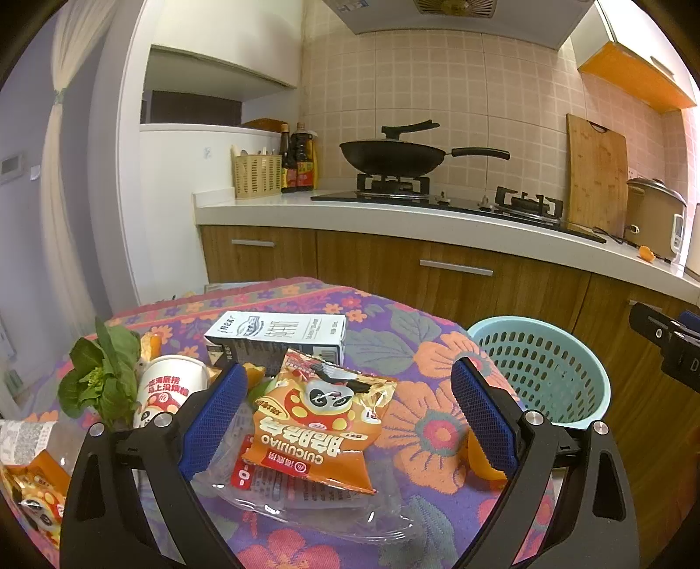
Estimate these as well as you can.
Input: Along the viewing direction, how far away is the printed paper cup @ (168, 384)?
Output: Approx. 14.4 centimeters.
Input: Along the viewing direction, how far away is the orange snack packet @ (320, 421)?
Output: Approx. 15.5 centimeters.
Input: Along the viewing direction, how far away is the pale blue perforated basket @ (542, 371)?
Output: Approx. 41.3 centimeters.
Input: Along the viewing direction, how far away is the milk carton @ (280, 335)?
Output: Approx. 23.8 centimeters.
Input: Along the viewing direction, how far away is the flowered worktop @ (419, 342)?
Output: Approx. 28.6 centimeters.
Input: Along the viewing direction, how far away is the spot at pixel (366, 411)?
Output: Approx. 16.0 centimeters.
